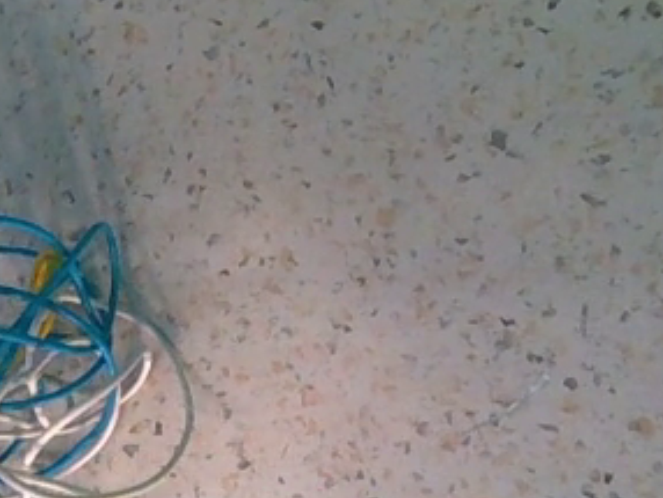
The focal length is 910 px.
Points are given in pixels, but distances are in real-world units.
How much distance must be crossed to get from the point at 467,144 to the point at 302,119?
0.123 ft

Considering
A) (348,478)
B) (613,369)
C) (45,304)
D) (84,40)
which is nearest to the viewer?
(613,369)

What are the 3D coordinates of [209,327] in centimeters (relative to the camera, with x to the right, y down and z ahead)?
(-2.8, 1.8, 20.3)

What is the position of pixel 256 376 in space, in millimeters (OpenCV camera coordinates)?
(-17, 28, 197)

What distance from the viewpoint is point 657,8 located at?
165mm

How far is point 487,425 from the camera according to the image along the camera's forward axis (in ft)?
0.569

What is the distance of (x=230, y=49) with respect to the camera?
206mm

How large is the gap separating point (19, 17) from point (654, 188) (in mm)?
167

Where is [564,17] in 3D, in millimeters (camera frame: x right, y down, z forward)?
(43, -43, 172)

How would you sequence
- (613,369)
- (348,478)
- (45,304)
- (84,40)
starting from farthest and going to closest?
(84,40), (45,304), (348,478), (613,369)

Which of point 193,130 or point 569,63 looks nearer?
point 569,63

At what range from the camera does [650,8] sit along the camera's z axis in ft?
0.543

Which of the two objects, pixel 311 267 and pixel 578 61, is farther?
pixel 311 267

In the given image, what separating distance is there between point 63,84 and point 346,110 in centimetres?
8.2

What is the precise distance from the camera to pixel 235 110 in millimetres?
204

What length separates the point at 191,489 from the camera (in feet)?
0.665

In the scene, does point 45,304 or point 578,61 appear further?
point 45,304

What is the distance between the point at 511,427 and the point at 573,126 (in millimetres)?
57

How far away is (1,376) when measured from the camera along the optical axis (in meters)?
0.207

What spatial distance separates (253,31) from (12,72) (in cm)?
7.6

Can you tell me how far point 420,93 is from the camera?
18.4 cm

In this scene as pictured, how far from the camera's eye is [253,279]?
0.653 ft
